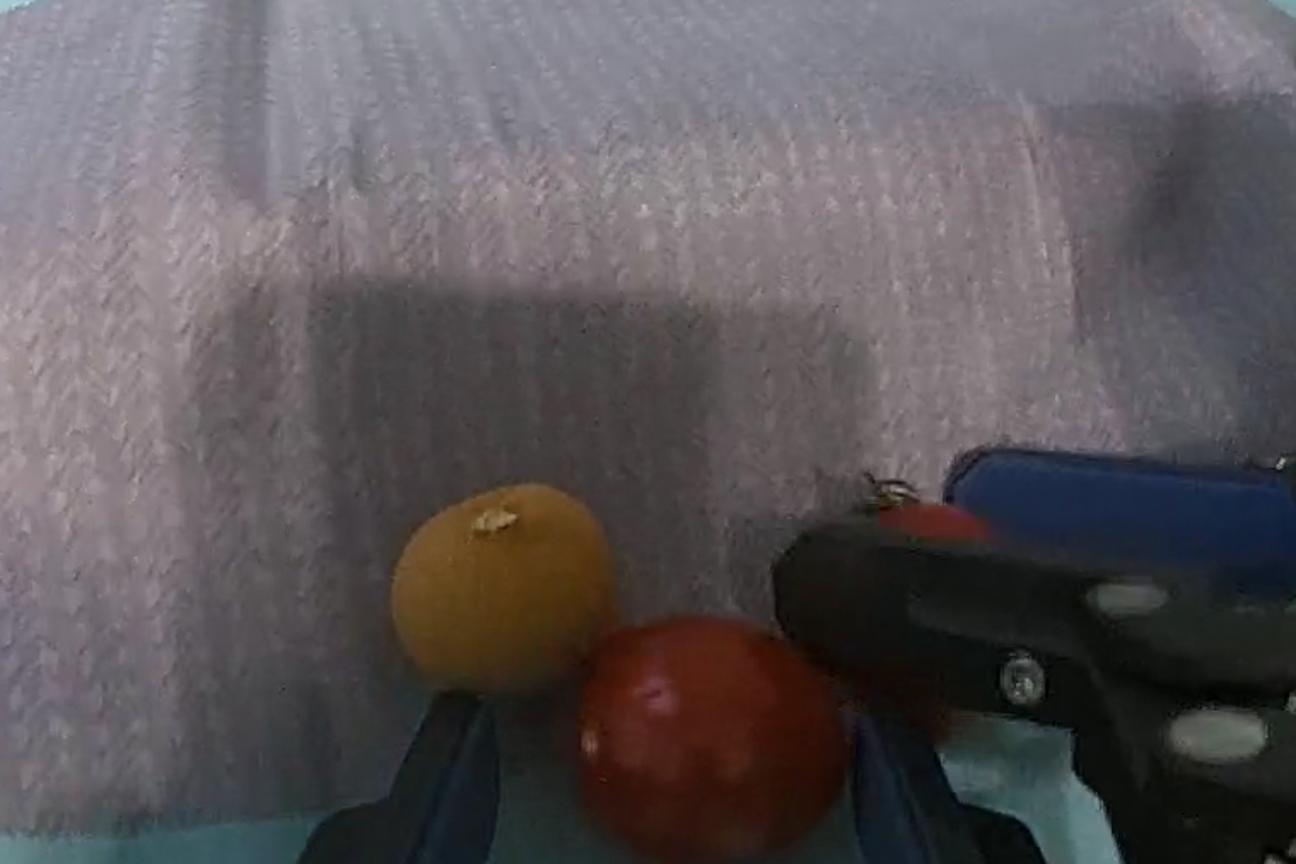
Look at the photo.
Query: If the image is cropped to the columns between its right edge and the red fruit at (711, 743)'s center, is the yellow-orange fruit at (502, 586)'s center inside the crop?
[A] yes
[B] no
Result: [B] no
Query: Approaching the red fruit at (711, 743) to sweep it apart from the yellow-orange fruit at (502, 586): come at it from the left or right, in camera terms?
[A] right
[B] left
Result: [B] left
